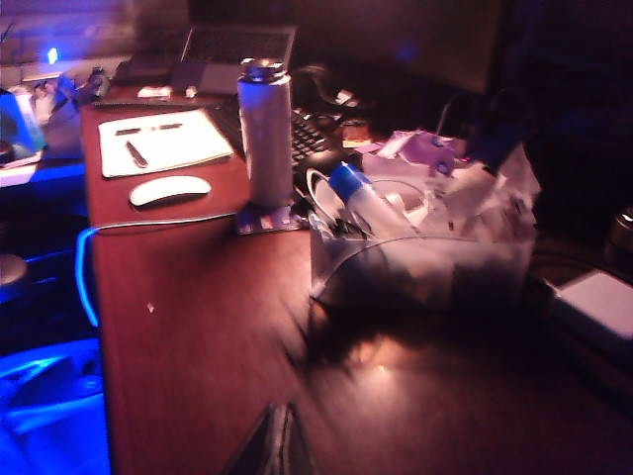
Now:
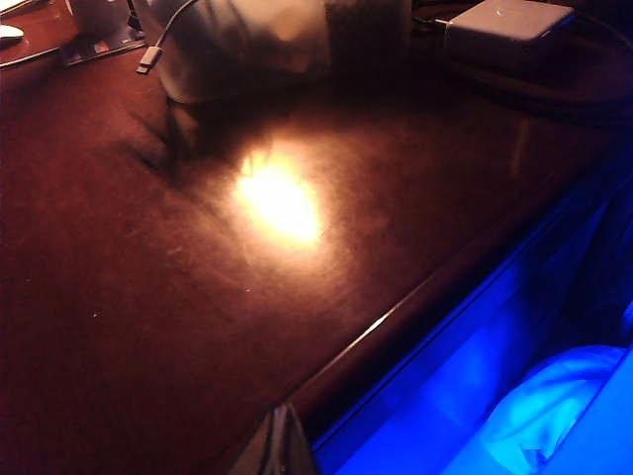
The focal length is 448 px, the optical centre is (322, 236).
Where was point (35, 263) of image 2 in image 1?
[201, 437]
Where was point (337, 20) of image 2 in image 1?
[461, 274]
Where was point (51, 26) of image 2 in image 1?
[230, 185]
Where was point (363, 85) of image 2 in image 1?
[472, 327]
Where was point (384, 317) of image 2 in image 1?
out of view
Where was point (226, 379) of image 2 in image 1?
out of view
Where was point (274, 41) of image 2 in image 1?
[407, 277]
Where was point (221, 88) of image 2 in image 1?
[355, 299]
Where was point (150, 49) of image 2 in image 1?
[318, 282]
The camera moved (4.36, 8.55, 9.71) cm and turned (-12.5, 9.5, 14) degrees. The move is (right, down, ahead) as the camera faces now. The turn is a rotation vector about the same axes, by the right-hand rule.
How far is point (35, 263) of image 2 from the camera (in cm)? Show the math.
Same point in image 1: (201, 437)
Lens distortion: small
With the camera's turn undone = (201, 437) rotated by (12.5, -9.5, -14) degrees = (171, 367)
Shift in x = 171 - 35 = 136 px
Pixels from centre = 171 - 322 = -151 px
Depth = (focal length * move right - pixels from centre * move ahead) / shift = (448 * 4.36 - (-151) * 9.71) / 136 = (1953.28 - (-1466.21)) / 136 = 3419.49 / 136 = 25.1 cm
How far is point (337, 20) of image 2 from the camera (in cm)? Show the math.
Same point in image 1: (461, 274)
Lens distortion: small
With the camera's turn undone = (461, 274) rotated by (12.5, -9.5, -14) degrees = (378, 152)
Shift in y = 152 - 20 = 132 px
Pixels from centre = 152 - 236 = -84 px
Depth = (focal length * move down - pixels from centre * move ahead) / shift = (448 * 8.55 - (-84) * 9.71) / 132 = (3830.4 - (-815.64)) / 132 = 4646.04 / 132 = 35.2 cm
